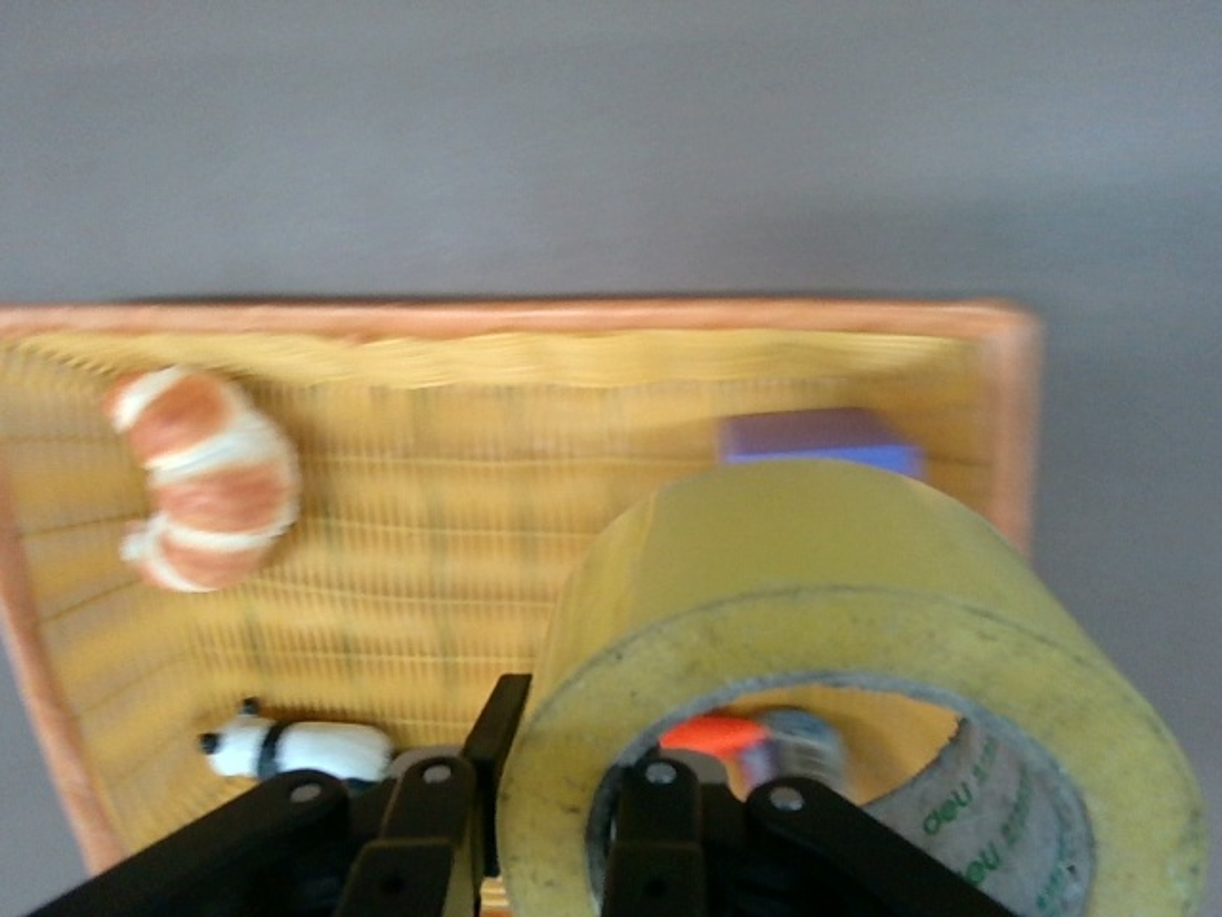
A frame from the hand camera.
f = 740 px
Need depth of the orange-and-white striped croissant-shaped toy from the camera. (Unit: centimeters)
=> 29.0 centimetres
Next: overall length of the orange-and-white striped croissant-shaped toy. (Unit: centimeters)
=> 9.2 centimetres
